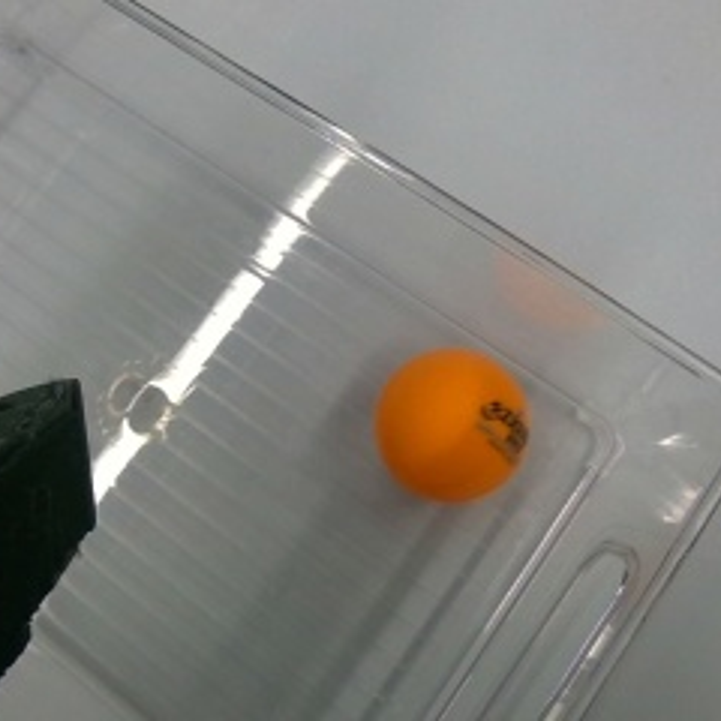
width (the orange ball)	4 cm
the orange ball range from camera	16 cm
